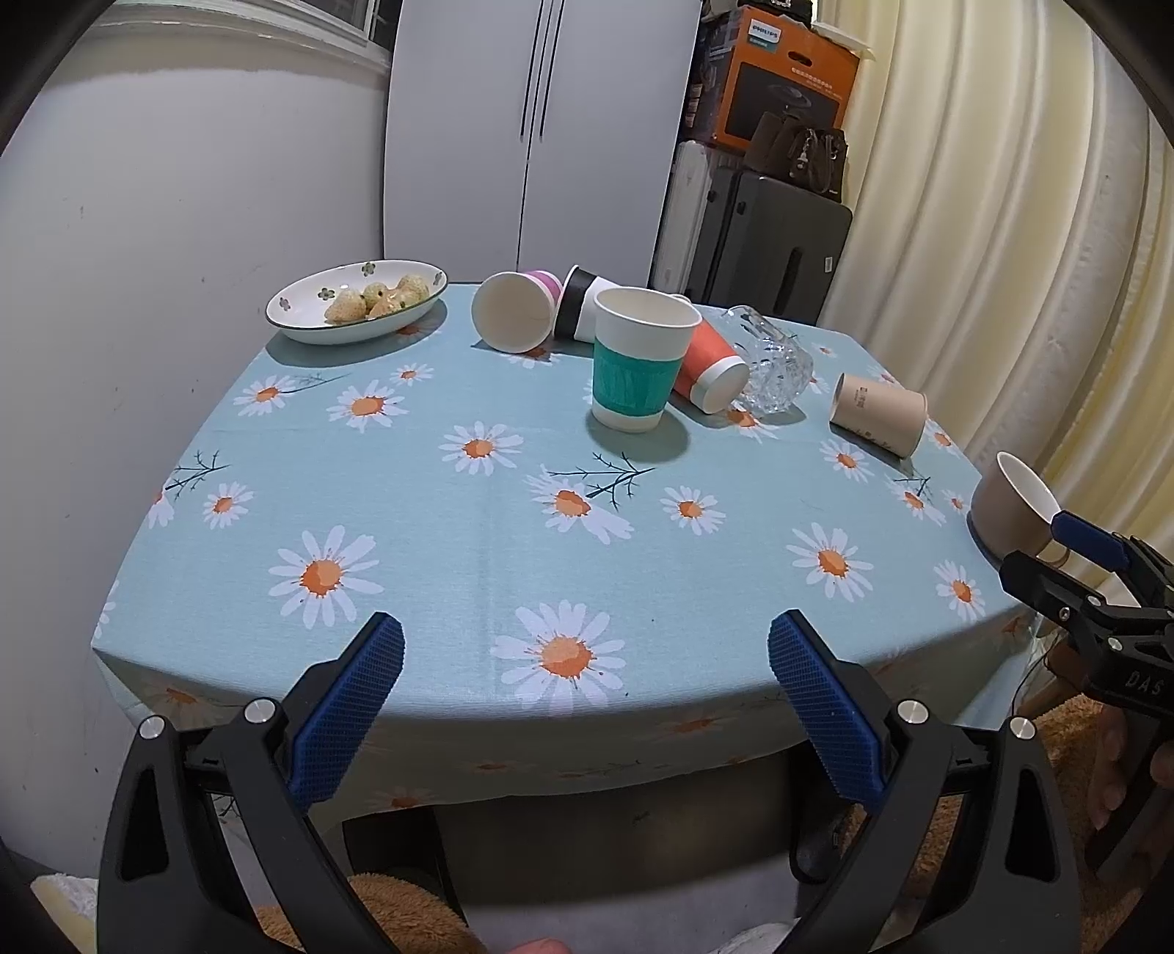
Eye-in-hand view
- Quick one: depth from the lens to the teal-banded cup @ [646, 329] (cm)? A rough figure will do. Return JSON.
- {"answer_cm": 27}
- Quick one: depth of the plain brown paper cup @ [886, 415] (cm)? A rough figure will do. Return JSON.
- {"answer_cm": 35}
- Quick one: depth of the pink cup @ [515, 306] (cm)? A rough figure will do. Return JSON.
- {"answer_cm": 38}
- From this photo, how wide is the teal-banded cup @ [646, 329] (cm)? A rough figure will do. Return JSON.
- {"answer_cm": 6}
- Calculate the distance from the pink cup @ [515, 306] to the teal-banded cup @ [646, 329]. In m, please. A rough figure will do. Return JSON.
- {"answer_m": 0.16}
